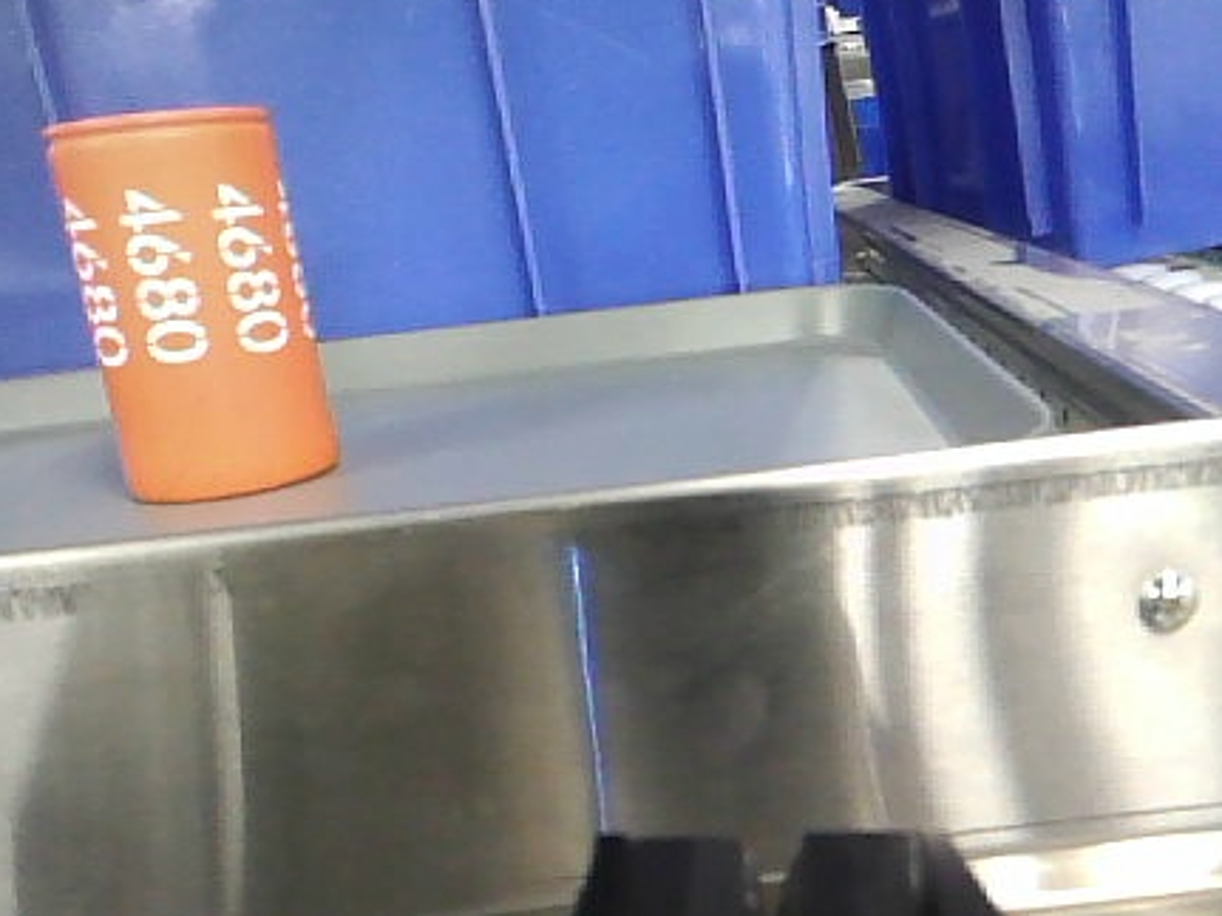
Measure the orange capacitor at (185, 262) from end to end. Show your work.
Actual span ≈ 8.1 cm
Edge pixels: (155, 112), (234, 495)
Span in pixels = sqrt((234 - 155)^2 + (495 - 112)^2) = 391 px
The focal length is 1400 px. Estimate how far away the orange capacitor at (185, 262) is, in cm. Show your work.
Distance = focal length * actual span / span in pixels = 1400 * 8.1 / 391 = 29.0 cm
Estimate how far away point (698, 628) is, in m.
0.211
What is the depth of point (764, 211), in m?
0.452
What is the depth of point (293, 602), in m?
0.206
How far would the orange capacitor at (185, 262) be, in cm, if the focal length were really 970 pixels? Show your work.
Distance = focal length * actual span / span in pixels = 970 * 8.1 / 391 = 20.1 cm
